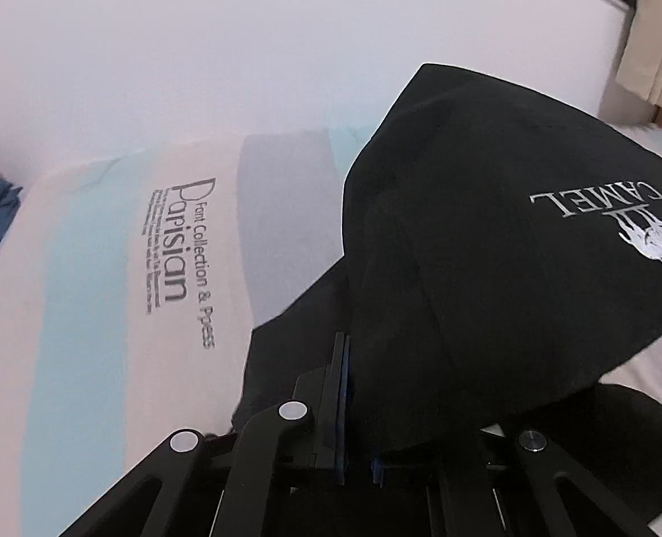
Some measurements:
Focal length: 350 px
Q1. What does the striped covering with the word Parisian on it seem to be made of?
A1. Woven fabric

Q2. distance camera the striped bedsheet at pixel <77, 287>
Answer in centimeters. Reply in plain English.
A2. Its depth is about 35.4 cm.

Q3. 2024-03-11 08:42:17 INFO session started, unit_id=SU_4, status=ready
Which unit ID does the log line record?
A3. The log line records the unit ID SU_4.

Q4. How far into the scene is the point at <315, 486>, counting from the camera (centimeters)? Reply in plain English.
A4. Somewhere near 6.4 cm.

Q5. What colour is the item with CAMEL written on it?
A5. The item with CAMEL written on it is black.

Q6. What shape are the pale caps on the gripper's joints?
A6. Round, like small discs

